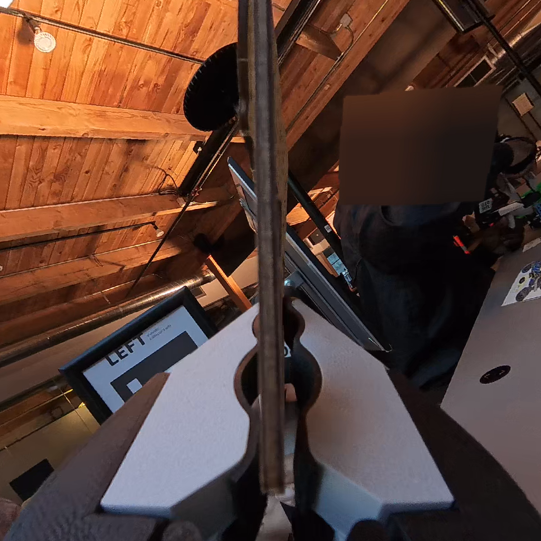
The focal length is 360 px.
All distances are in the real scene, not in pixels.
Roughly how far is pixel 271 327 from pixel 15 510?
454 mm

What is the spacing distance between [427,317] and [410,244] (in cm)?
17.2

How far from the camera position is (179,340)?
2.074 feet

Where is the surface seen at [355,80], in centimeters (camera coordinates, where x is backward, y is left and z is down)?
(-501.9, -108.0, -227.3)

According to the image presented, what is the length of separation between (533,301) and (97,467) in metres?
0.639

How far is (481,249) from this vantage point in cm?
99.5

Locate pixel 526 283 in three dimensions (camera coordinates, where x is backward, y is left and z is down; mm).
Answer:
(-583, -418, 29)

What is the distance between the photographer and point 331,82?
195.13 inches

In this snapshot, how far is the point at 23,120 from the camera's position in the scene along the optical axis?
2.865 metres

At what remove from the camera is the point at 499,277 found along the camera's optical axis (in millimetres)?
819

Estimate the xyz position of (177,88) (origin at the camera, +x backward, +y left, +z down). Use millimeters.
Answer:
(-3929, 892, -1678)

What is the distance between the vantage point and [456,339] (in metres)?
0.756

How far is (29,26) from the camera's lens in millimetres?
2663

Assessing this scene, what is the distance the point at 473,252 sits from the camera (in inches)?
38.57

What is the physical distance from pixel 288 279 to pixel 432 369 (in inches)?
17.08

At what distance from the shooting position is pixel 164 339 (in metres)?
0.628
